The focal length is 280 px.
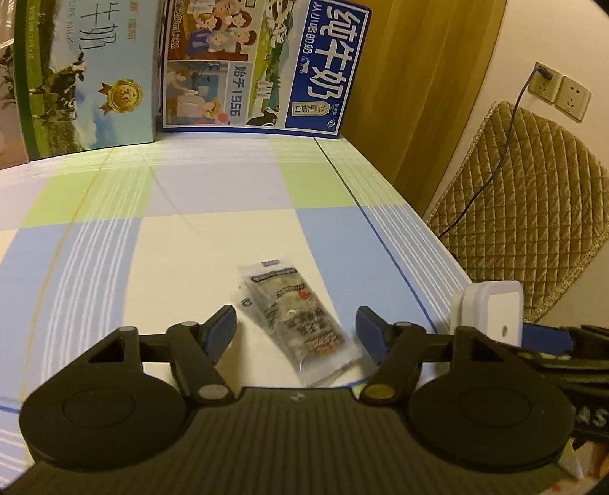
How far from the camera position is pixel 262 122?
0.394 m

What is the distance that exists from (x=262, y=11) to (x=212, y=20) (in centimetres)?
6.5

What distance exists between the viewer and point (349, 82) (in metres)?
0.378

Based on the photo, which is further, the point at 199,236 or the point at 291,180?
the point at 291,180

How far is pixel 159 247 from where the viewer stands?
0.684ft

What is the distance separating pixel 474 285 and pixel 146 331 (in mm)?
203

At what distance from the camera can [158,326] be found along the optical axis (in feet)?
0.528

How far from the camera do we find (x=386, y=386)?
62mm

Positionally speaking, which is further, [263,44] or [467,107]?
[467,107]

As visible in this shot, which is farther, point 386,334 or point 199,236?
point 199,236

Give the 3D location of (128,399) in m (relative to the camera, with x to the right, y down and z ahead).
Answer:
(-0.039, 0.037, 0.050)

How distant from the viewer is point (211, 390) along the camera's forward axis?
6.0cm

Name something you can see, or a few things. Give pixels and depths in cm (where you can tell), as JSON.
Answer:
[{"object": "small clear snack packet", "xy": [294, 322]}, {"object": "checked tablecloth", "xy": [213, 243], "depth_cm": 22.4}]

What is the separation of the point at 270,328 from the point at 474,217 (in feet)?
2.140

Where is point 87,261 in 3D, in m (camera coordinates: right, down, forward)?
(-0.166, 0.016, 0.180)

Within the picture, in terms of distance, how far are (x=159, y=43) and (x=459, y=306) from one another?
1.343 feet

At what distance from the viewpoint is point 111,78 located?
0.248 meters

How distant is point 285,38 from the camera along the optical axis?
0.313 metres
